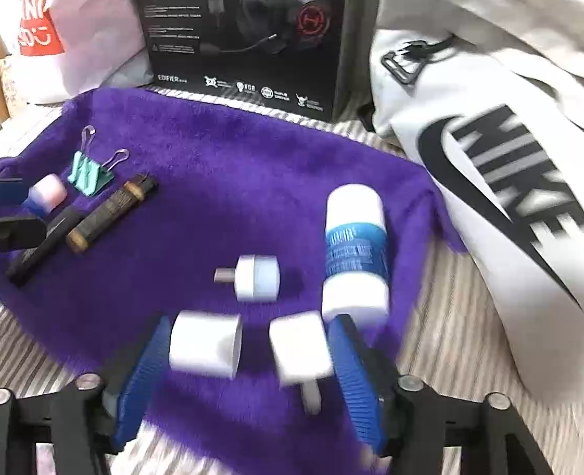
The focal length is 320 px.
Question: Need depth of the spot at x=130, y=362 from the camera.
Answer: 7.7 centimeters.

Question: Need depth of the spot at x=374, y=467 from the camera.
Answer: 12.9 centimeters.

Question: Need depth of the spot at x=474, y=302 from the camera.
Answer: 19.2 centimeters.

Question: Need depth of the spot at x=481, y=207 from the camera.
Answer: 16.3 centimeters.

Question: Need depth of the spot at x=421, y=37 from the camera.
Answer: 18.5 centimeters.

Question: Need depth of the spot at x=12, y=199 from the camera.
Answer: 15.7 centimeters.

